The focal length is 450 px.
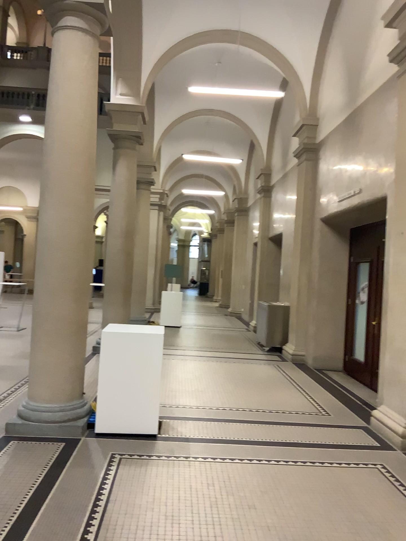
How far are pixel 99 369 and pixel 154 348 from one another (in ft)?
1.86

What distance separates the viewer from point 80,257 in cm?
452

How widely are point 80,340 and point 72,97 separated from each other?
2.40 m

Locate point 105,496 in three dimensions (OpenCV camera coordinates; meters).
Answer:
(-0.67, 1.62, 3.16)

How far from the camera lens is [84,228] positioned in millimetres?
4547

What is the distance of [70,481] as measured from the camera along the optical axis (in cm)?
333

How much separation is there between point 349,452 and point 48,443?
2.76m

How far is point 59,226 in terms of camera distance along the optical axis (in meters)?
4.38

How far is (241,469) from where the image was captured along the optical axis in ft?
12.2

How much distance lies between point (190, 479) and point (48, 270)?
2276 mm

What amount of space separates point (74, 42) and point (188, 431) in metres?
3.97

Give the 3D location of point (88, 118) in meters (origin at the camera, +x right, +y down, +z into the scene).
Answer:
(-1.12, -1.44, 4.45)

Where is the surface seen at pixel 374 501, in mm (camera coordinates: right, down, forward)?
(1267, 1740, 3324)

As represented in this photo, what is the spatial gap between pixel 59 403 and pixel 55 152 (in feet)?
8.06

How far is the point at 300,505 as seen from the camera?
10.5 feet

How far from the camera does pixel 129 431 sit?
170 inches

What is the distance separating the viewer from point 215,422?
4766mm

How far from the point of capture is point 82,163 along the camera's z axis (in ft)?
14.6
